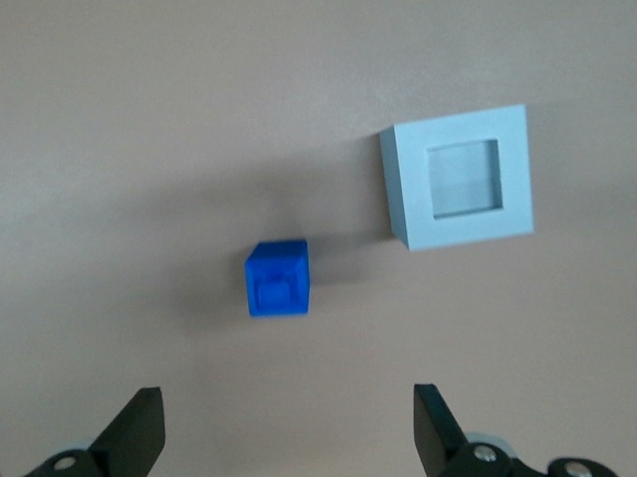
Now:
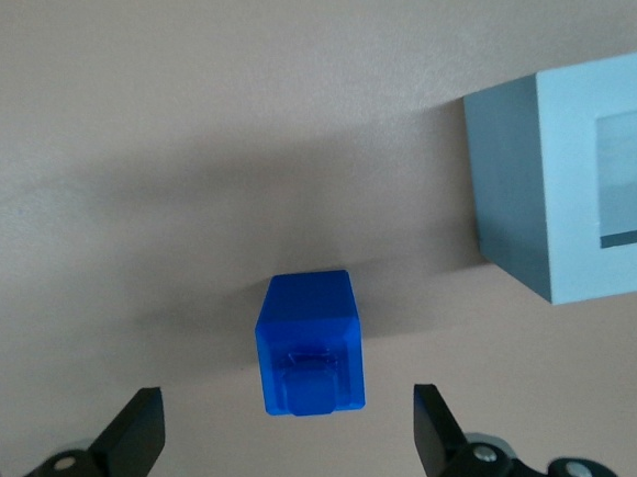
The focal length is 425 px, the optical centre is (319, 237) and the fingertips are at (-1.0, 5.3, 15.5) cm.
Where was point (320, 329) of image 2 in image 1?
[282, 263]
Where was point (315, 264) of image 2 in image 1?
[286, 235]
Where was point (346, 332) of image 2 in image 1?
[297, 264]
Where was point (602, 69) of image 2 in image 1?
[428, 124]
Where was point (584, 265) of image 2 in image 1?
[426, 229]
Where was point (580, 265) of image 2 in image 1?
[424, 229]
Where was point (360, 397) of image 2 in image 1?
[305, 304]
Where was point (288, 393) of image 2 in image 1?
[261, 297]
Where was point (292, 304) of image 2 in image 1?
[267, 251]
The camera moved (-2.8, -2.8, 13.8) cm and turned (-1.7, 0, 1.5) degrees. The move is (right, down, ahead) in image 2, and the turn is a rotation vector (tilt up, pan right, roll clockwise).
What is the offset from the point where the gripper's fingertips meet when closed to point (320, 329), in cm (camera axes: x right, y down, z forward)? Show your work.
Same point in image 1: (282, 263)
Lens distortion: small
With the camera's turn undone = (282, 263) rotated by (1.7, 0, -1.5) degrees = (283, 251)
Shift in y = 251 − 329 = -78 px
Pixels from centre = 251 − 237 = 14 px
Depth = (focal length × move down − pixels from centre × move ahead) / shift = (425 × (-2.8) − 14 × 13.8) / (-78) = (-1190 − 193.2) / (-78) = -1383.2 / (-78) = 17.7 cm
Right of the camera = (x − centre x) × depth / focal length = (320 − 319) × 17.7 / 425 = 0.0 cm
Down from the camera = (y − centre y) × depth / focal length = (329 − 237) × 17.7 / 425 = 3.8 cm
Offset = (right, down, depth) − fingertips = (0.0, 3.8, 17.7) − (-1.0, 5.3, 15.5) = (1.0, -1.5, 2.2) cm
Between the fingers? no
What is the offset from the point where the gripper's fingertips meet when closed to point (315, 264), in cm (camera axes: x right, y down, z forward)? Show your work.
Same point in image 1: (286, 235)
Lens distortion: small
With the camera's turn undone = (286, 235) rotated by (1.7, 0, -1.5) degrees = (286, 223)
Shift in y = 223 − 264 = -41 px
Pixels from centre = 223 − 237 = -14 px
Depth = (focal length × move down − pixels from centre × move ahead) / shift = (425 × (-2.8) − (-14) × 13.8) / (-41) = (-1190 − (-193.2)) / (-41) = -996.8 / (-41) = 24.3 cm
Right of the camera = (x − centre x) × depth / focal length = (315 − 319) × 24.3 / 425 = -0.2 cm
Down from the camera = (y − centre y) × depth / focal length = (264 − 237) × 24.3 / 425 = 1.5 cm
Offset = (right, down, depth) − fingertips = (-0.2, 1.5, 24.3) − (-1.0, 5.3, 15.5) = (0.8, -3.8, 8.8) cm
Between the fingers? no
